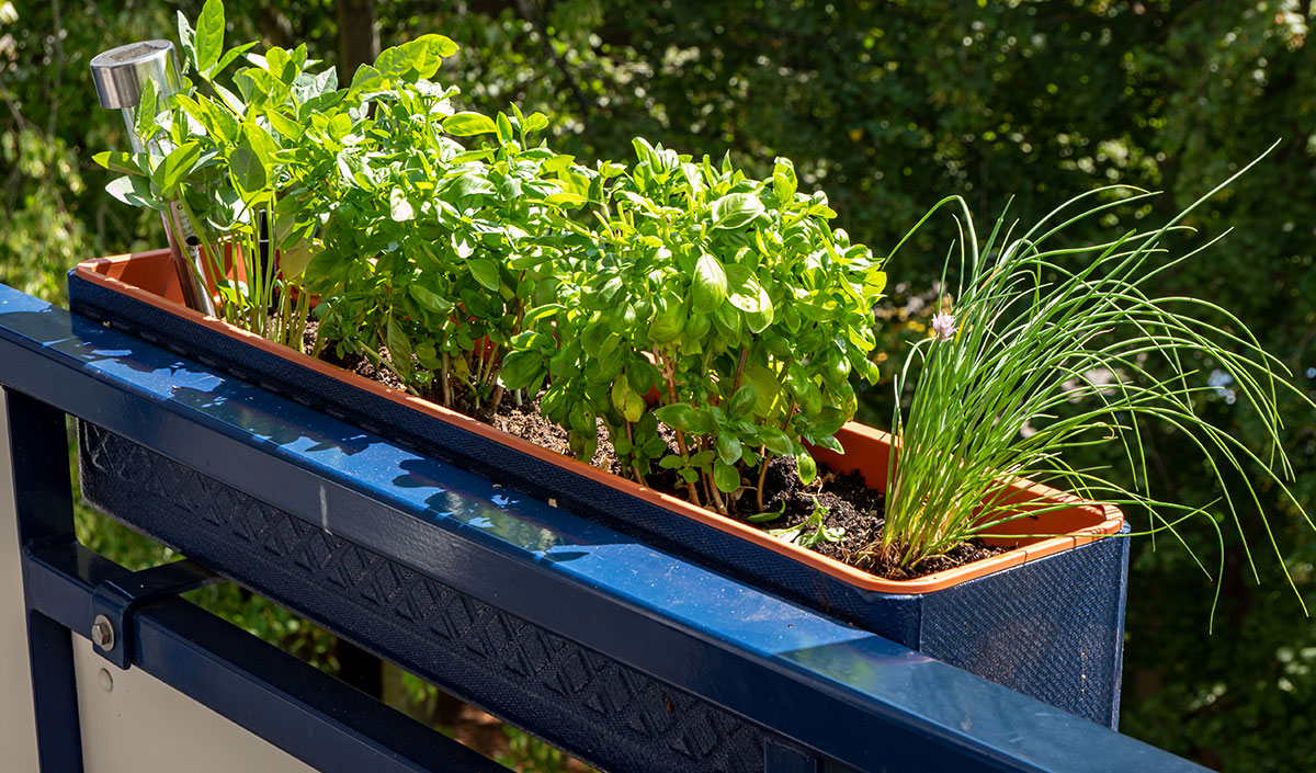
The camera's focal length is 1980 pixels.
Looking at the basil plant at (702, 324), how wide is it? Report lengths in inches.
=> about 8.3 in
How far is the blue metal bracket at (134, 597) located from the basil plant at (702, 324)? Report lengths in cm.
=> about 47.9 cm
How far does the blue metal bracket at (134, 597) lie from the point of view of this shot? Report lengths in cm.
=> about 138.1 cm
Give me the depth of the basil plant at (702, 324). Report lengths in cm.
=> about 117.4 cm
